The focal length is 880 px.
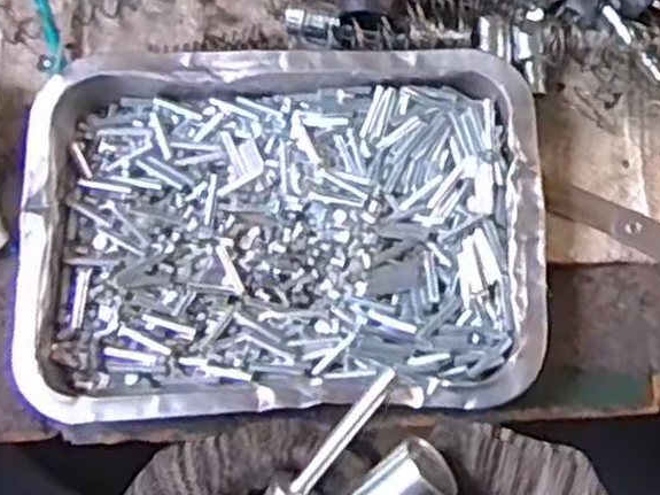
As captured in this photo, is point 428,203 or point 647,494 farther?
point 647,494

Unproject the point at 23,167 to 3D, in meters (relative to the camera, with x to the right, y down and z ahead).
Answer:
(-0.153, -0.042, 0.465)

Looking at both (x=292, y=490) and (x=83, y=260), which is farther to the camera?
(x=83, y=260)

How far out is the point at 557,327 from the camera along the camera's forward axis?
46.0cm

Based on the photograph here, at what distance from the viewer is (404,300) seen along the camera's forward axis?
0.447 meters

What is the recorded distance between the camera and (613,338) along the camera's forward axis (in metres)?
0.455

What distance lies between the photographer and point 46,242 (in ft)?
1.506

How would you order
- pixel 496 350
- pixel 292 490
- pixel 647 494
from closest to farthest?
pixel 292 490, pixel 496 350, pixel 647 494

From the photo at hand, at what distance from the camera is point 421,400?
426 mm

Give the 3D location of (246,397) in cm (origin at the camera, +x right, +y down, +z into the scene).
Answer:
(-3.9, 7.2, 43.9)

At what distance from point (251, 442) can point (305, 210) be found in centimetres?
17.6

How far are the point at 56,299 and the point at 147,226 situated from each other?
56 millimetres

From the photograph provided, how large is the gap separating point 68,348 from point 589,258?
0.270 meters

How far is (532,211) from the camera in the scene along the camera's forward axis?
1.458 feet

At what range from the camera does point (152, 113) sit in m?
0.483

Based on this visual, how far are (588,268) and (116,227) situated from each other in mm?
247

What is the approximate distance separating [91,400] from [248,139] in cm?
15.1

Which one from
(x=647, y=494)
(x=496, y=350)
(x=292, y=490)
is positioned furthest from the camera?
(x=647, y=494)

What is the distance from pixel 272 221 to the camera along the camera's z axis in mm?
474

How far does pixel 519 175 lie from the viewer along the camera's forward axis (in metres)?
0.450

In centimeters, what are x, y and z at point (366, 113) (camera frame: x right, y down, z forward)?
(2.0, -7.2, 46.7)

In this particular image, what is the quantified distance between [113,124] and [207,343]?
0.130m
